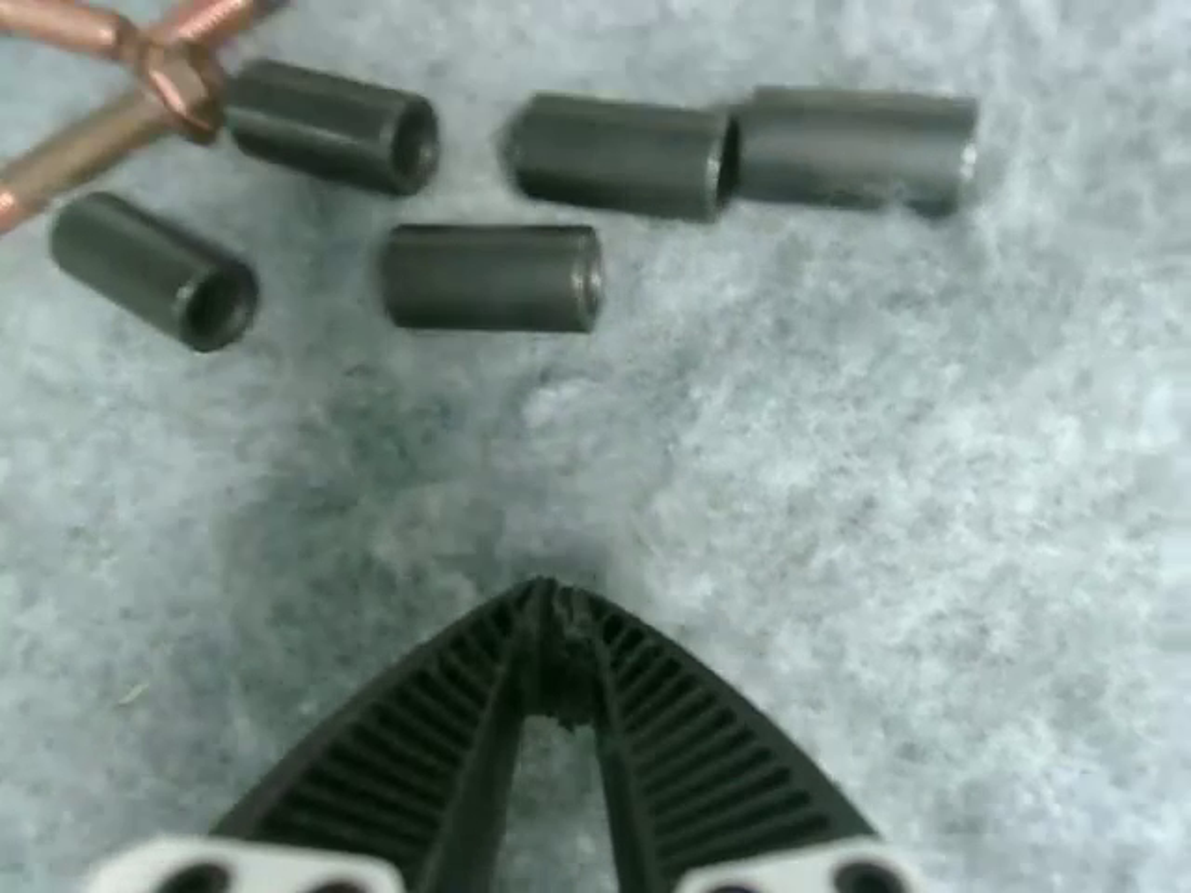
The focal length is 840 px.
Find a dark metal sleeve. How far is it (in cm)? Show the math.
Position in the image: (192, 289)
Edges: (58, 216), (250, 322)
Size in the image = √((250 − 58)² + (322 − 216)²) = 219 px
Actual size ≈ 3.8 cm
Distance = focal length × actual size / size in the image = 840 × 3.8 / 219 = 14.6 cm
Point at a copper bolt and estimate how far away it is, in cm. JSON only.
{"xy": [84, 28], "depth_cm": 16.5}
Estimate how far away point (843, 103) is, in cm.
12.4
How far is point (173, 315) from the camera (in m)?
0.144
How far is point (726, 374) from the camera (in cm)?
13.5
